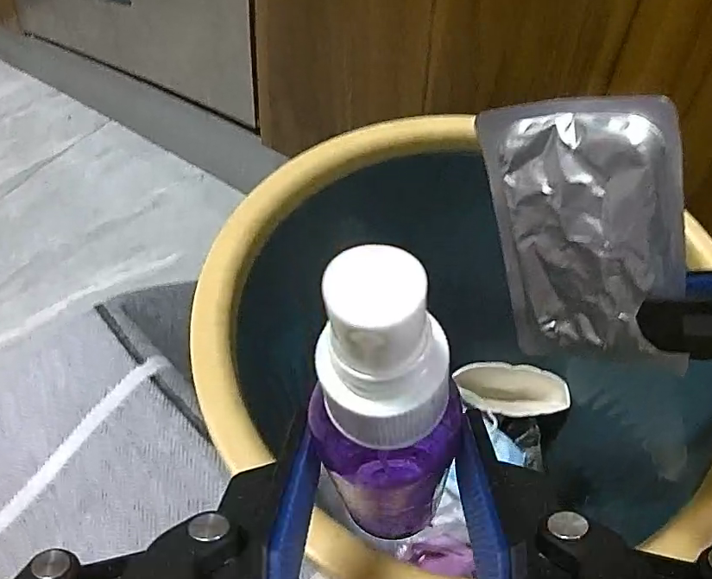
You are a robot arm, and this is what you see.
Out of the spot at pixel column 261, row 516 and the spot at pixel column 435, row 136, the one further from the camera is the spot at pixel column 435, row 136.
The distance between the camera and the spot at pixel column 103, row 493 comes out to 7.4 in.
Of the two, the spot at pixel column 252, row 532 and the spot at pixel column 74, row 110, the one nearest the camera is the spot at pixel column 252, row 532.
The estimated depth of the spot at pixel column 621, row 164 from the camera is 5.4 in.
In camera coordinates, the spot at pixel column 657, row 98 has a depth of 4.9 in.
The spot at pixel column 74, row 110 and the spot at pixel column 435, row 136 sit about 28.6 in from each other.
The 3D distance between the spot at pixel column 657, row 98 and the spot at pixel column 252, row 532 comes to 5.7 in.
The spot at pixel column 103, row 493 and the spot at pixel column 261, row 516 sit about 5.7 in from each other.
